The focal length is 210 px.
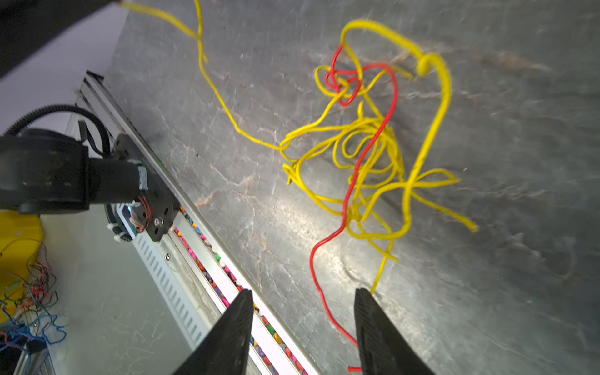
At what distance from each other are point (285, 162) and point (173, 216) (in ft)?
0.659

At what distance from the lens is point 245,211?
0.840ft

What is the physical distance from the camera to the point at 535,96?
151mm

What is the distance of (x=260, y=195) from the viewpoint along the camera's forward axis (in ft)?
0.815

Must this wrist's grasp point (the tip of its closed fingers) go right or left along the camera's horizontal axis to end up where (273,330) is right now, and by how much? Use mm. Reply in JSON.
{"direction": "left", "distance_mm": 33}

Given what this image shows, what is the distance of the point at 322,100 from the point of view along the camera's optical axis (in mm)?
220

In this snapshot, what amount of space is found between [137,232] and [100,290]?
14.9 centimetres

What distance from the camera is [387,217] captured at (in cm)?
18.8

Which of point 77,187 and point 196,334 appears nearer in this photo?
point 77,187

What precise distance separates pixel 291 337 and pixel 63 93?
650 mm

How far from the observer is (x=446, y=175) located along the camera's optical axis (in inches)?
6.71

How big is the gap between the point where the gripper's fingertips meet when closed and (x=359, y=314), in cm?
2.7

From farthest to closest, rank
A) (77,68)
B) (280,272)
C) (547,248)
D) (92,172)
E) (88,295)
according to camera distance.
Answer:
(77,68), (88,295), (92,172), (280,272), (547,248)

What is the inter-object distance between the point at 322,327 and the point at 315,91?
0.226 meters

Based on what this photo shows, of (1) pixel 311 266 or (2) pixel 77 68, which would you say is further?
(2) pixel 77 68

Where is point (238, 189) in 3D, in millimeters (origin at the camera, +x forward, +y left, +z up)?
(263, 81, -11)

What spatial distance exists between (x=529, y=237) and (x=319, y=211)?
0.519ft

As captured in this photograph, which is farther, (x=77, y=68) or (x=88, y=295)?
(x=77, y=68)

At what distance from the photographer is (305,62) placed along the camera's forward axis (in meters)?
0.232

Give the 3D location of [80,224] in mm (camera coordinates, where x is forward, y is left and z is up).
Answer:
(432, 460, -86)

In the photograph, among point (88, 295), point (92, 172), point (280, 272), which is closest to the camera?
point (280, 272)

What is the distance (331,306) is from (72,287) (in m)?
0.553

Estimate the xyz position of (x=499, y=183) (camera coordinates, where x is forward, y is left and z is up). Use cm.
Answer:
(15.6, -14.6, -0.3)

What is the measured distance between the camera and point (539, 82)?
0.150m

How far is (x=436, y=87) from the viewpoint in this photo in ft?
0.581

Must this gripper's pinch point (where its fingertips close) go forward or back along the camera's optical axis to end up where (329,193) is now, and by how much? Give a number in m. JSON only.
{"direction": "forward", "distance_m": 0.117}

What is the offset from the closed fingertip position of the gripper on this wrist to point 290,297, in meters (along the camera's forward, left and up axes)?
(0.130, 0.012, -0.066)
